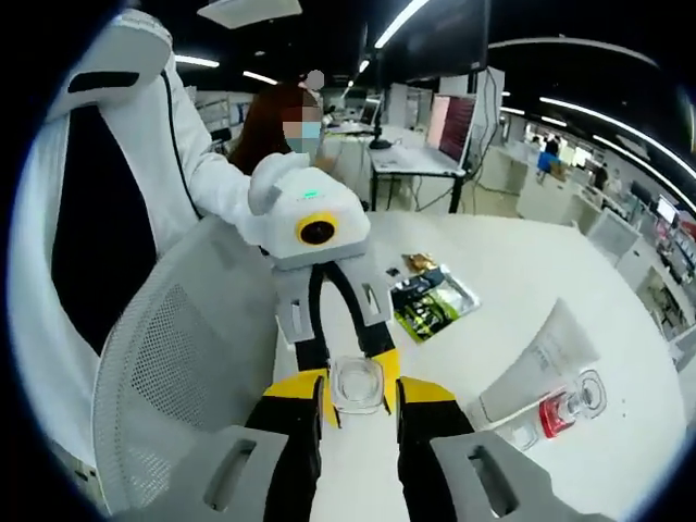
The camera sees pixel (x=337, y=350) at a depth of 304 millimetres.
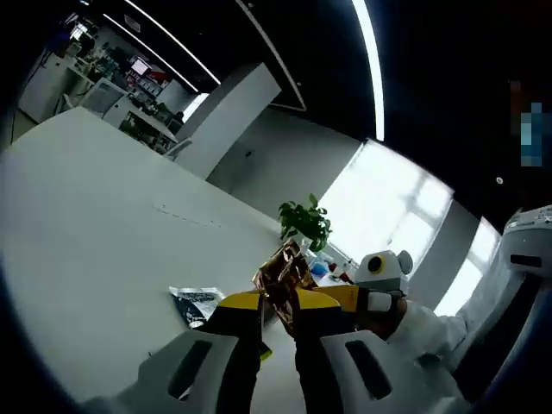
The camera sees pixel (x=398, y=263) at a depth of 207 millimetres.
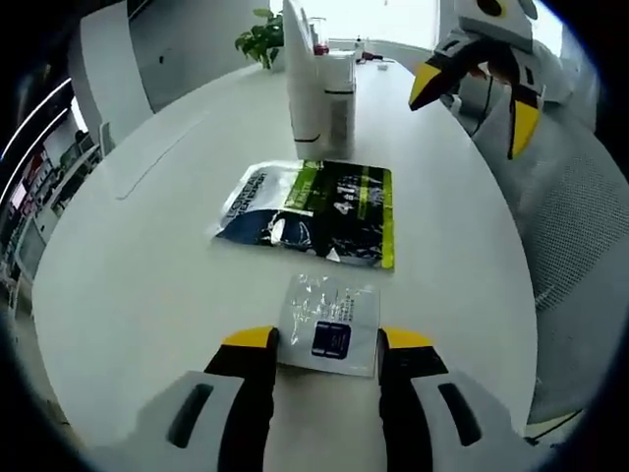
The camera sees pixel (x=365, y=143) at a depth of 253 millimetres.
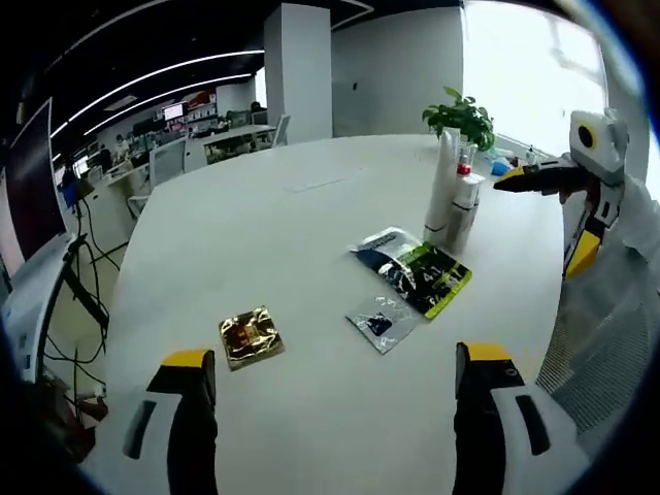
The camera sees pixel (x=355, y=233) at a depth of 364 millimetres.
